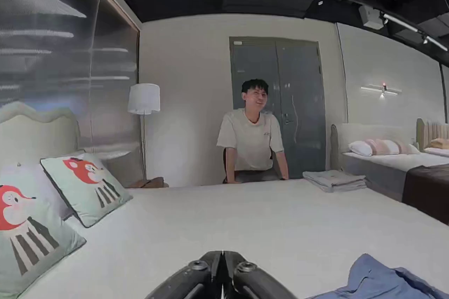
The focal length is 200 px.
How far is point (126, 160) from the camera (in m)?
2.205
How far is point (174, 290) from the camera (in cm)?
6.9
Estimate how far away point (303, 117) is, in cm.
278.9
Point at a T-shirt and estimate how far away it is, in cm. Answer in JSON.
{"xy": [253, 141], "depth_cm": 143.9}
